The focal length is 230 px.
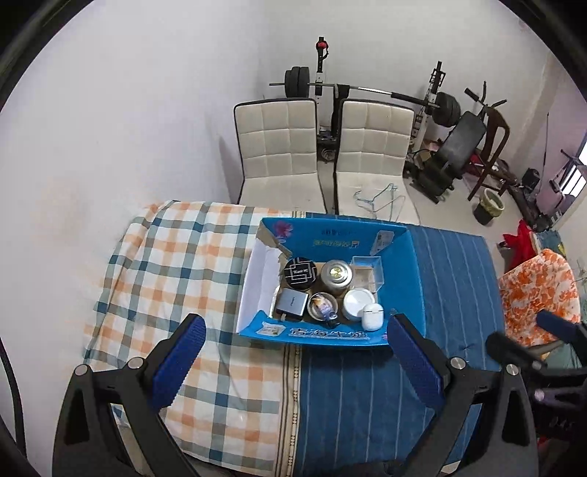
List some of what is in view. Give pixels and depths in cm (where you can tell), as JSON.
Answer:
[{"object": "blue cardboard box", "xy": [399, 278], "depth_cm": 44.4}, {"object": "clear plastic case", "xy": [367, 269]}, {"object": "checked cloth", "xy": [176, 275], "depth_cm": 53.1}, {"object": "white round jar", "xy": [357, 302], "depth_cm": 44.8}, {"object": "black round tin", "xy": [300, 271], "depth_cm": 50.2}, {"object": "silver tin", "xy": [336, 274], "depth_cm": 47.4}]

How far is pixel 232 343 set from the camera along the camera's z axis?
1.463ft

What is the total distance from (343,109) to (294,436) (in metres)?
1.210

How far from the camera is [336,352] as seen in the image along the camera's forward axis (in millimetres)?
433

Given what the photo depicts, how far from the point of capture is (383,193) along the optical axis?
1.093 metres

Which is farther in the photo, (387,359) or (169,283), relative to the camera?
(169,283)

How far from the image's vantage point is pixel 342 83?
1.612 m

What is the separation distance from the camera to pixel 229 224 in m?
0.619

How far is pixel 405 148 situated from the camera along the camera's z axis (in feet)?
3.359

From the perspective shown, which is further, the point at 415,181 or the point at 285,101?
the point at 415,181

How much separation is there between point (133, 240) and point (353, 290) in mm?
617

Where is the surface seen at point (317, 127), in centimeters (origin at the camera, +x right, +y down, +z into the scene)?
(11.4, -60.0, 100.5)

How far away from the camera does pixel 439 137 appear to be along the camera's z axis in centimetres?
181.7

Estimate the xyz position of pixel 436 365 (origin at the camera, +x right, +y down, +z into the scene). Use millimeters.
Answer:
(55, 46, 66)

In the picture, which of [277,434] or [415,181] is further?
[415,181]

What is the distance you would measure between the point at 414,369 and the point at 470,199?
234.4cm

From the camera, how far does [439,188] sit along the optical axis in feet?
5.060

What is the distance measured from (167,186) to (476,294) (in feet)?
3.652
